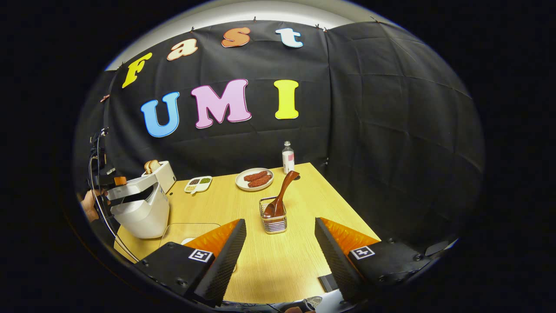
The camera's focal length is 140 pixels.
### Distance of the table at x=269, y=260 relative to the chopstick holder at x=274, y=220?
14.1 centimetres

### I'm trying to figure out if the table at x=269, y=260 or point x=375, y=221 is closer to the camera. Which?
The table at x=269, y=260

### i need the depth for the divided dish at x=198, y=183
68.5 centimetres

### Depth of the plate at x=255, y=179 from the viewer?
70.3 centimetres

